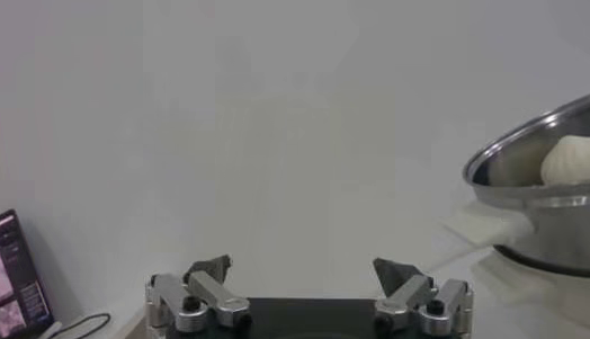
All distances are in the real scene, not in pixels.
Say how far point <504, 61> is from point <405, 233>. Answer in a sentence.
Answer:
The straight-line distance between point <504, 61> and point <405, 233> is 34.9 centimetres.
From where this photo was taken, how far away is point <72, 141>? Answer in a sentence.
Answer:
The depth at point <72, 141> is 72.9 centimetres.
Camera-to-point <209, 130> range? Answer in a sentence.
Answer:
From the viewpoint of this photo, point <209, 130> is 70.6 centimetres away.
Under 30 centimetres from the camera, point <504, 61>?
Answer:
no
I want to know how far point <10, 186> is from the camera. Answer in a sentence.
Answer:
The distance from the camera to point <10, 186> is 74.9 centimetres.
Depth reading at point <405, 233>? Answer in a sentence.
Answer:
Point <405, 233> lies at roughly 69.5 centimetres from the camera.
Along the viewing direction, how far away is point <150, 170>? Answer in a sentence.
Answer:
Point <150, 170> sits 72.2 centimetres from the camera.
